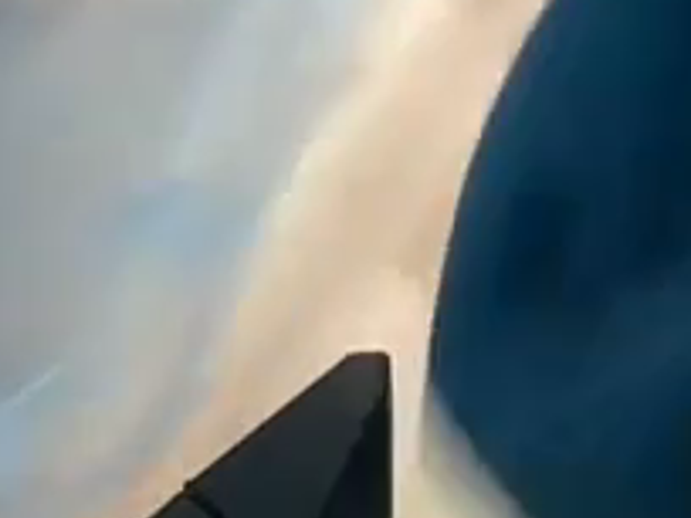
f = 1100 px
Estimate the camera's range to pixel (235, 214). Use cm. approximately 33.5 centimeters
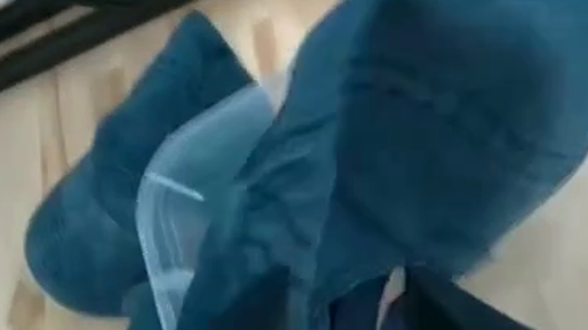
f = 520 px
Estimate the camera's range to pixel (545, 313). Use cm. approximately 26.0 centimeters
